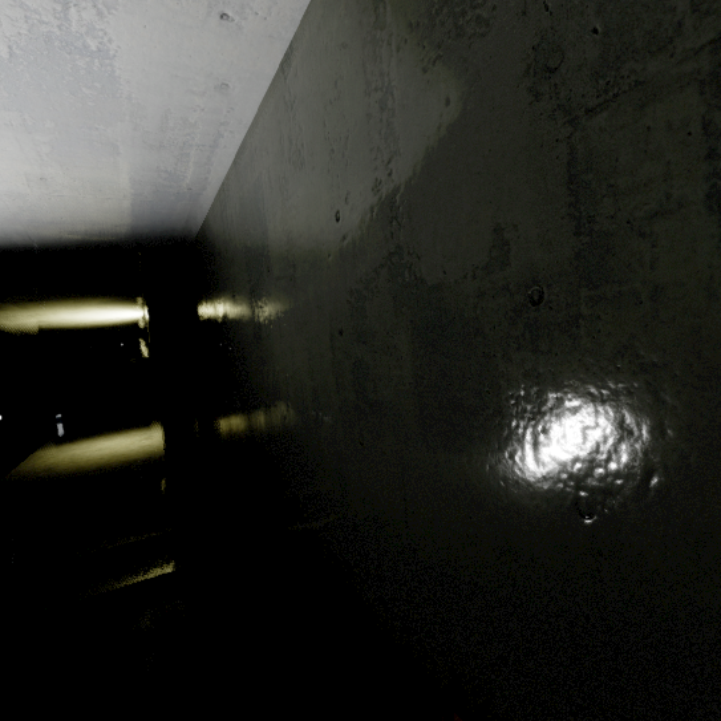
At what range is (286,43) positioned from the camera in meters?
2.09

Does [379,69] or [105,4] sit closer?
[379,69]

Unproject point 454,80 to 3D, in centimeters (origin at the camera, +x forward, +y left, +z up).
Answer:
(116, -25, 75)

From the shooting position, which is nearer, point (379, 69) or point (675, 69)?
point (675, 69)

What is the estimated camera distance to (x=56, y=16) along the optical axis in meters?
1.78

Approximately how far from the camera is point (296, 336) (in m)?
2.43

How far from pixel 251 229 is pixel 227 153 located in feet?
2.14

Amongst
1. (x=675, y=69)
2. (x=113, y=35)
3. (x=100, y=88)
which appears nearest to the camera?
(x=675, y=69)

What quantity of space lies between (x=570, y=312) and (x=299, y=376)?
1.75 m

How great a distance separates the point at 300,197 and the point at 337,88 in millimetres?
557

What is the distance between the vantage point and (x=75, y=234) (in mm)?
4526

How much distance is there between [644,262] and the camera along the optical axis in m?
0.79

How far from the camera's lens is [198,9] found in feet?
6.03

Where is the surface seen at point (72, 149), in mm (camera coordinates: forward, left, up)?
(2828, 1914, 1399)

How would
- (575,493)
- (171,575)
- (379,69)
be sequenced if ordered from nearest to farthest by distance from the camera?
(575,493) < (379,69) < (171,575)

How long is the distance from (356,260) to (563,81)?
955 mm

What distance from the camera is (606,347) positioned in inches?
34.3

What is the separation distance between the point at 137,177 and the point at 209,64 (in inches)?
60.3

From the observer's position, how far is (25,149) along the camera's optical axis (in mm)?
2763

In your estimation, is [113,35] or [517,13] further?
[113,35]

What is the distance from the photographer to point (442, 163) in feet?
4.04

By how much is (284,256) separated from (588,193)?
1.84m

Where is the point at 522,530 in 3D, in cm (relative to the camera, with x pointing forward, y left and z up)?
(111, -43, -45)
